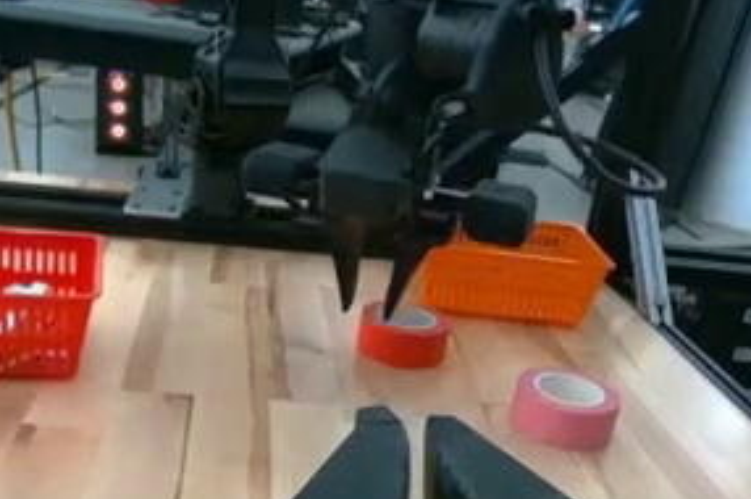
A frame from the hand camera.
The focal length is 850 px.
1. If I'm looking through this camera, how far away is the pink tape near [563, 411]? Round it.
51 cm
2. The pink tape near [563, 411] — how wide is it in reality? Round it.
6 cm
